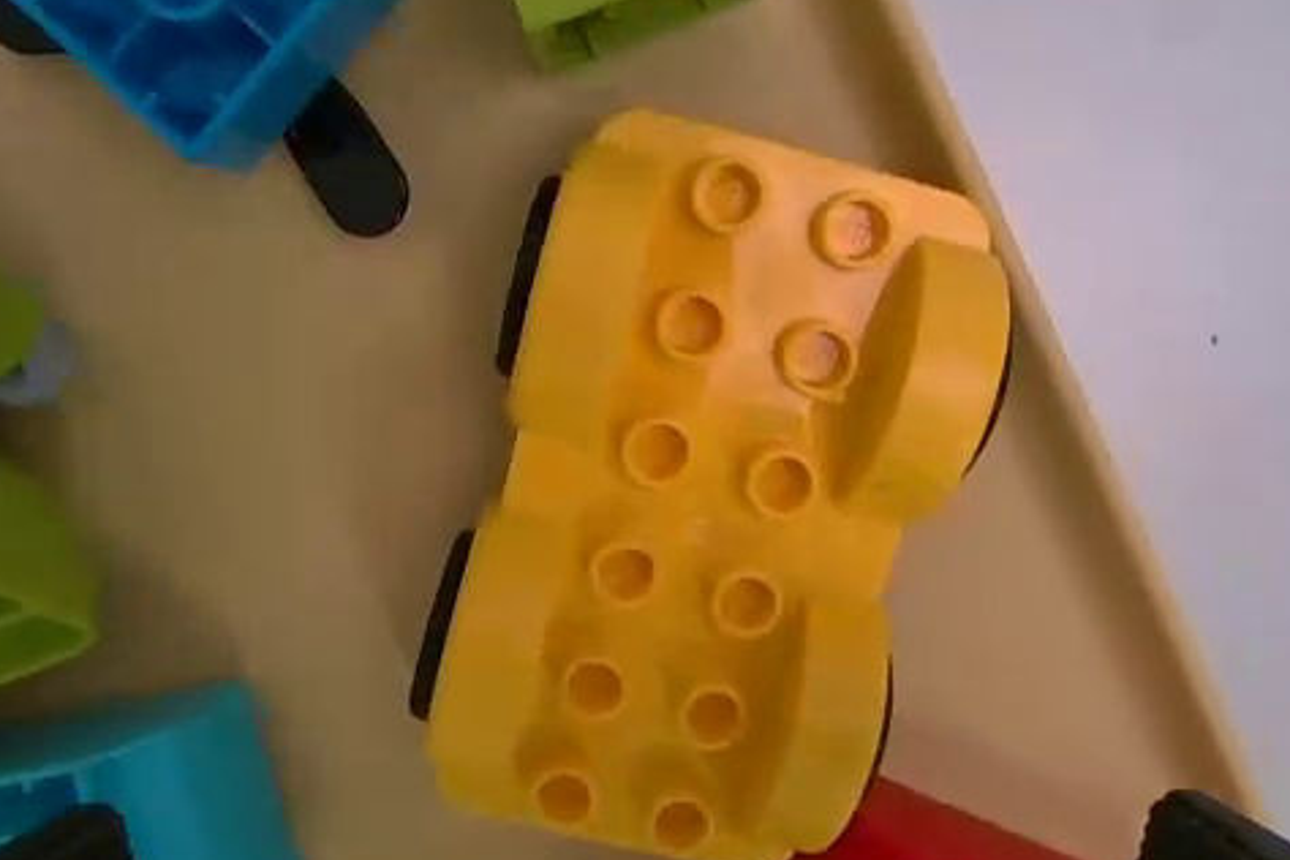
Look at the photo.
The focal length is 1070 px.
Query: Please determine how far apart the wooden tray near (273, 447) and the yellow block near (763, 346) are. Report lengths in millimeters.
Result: 75
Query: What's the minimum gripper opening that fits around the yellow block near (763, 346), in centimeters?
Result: 5.1
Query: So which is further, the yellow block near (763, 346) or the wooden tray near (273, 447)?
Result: wooden tray
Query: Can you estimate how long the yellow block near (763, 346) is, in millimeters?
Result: 93
